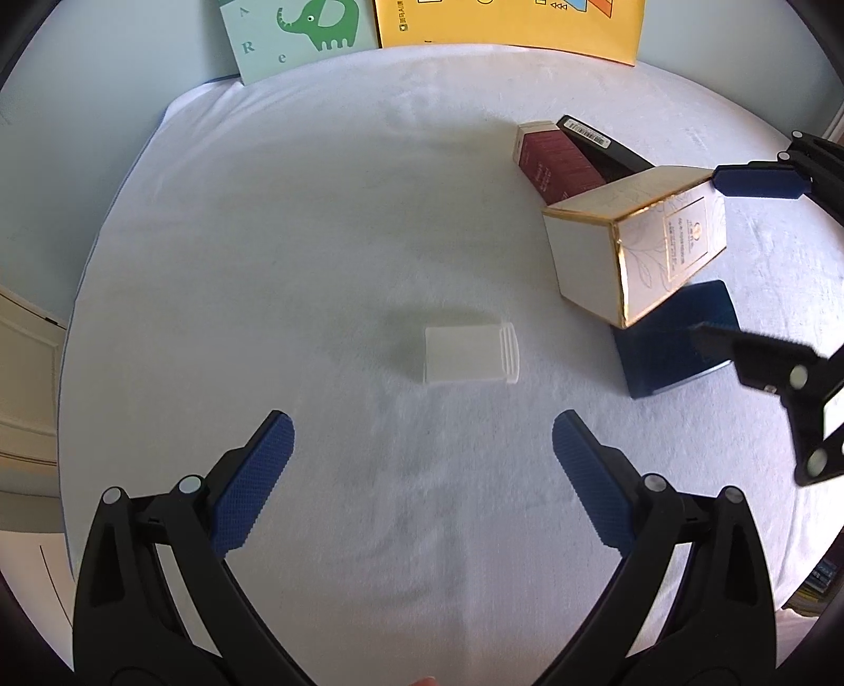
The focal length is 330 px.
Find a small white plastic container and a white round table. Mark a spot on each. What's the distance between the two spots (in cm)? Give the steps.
Small white plastic container: at (471, 354), depth ≈ 14.8 cm
White round table: at (317, 211), depth ≈ 18.2 cm
Offset in the image plane ≈ 12.0 cm
Depth offset = 18.2 − 14.8 = 3.4 cm
Straight-line distance = √(offset in the image plane² + depth offset²) = √(12.0² + 3.4²) = 12.5 cm
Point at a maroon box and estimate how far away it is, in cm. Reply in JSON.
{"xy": [554, 159], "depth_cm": 15.1}
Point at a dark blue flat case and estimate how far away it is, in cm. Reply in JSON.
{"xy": [675, 338], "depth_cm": 12.5}
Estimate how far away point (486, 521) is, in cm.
12.4
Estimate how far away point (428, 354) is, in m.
0.15
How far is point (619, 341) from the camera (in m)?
0.14
